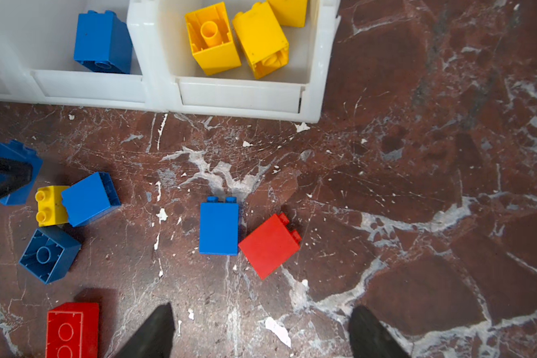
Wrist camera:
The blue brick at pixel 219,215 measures 31 mm across.
